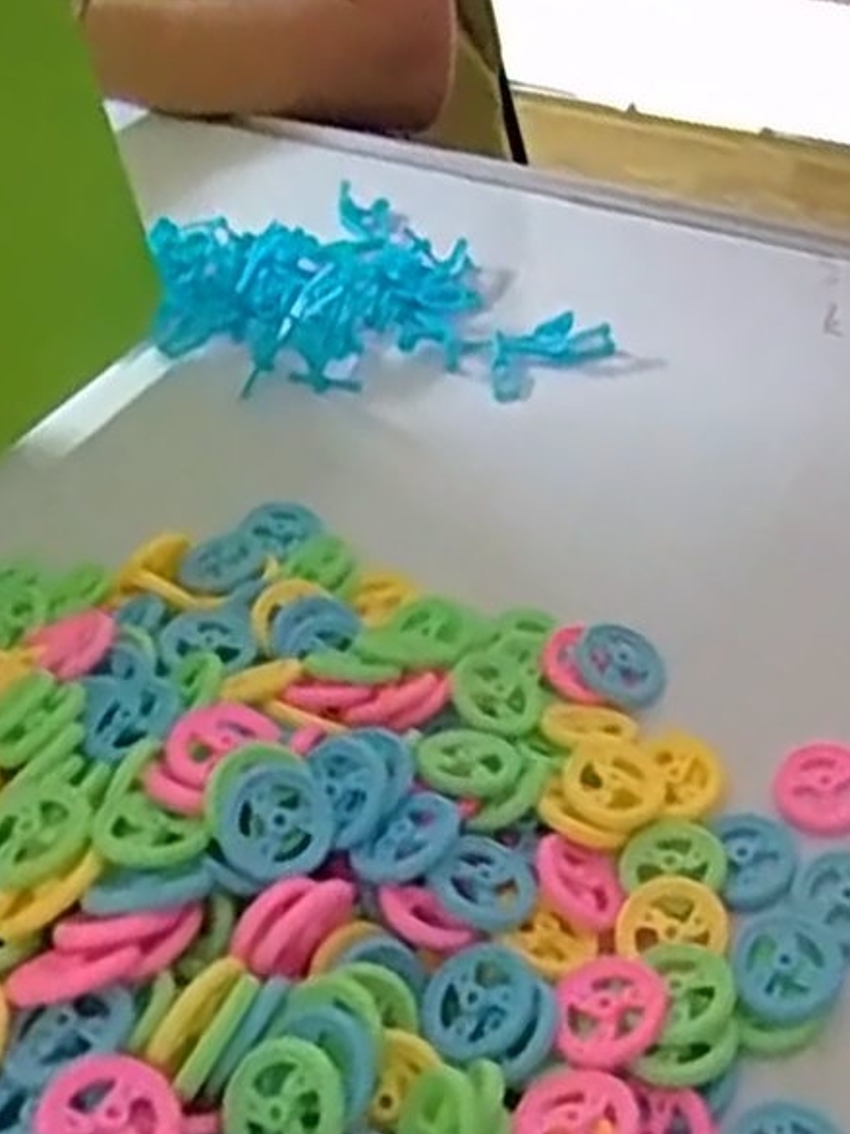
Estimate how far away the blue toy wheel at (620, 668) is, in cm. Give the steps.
Edges: (576, 666), (665, 666)
Actual size: about 2.8 cm
Apparent size = 665 - 576 = 89 px
Focal length: about 1470 px
Depth = focal length * actual size / apparent size = 1470 * 2.8 / 89 = 46.2 cm
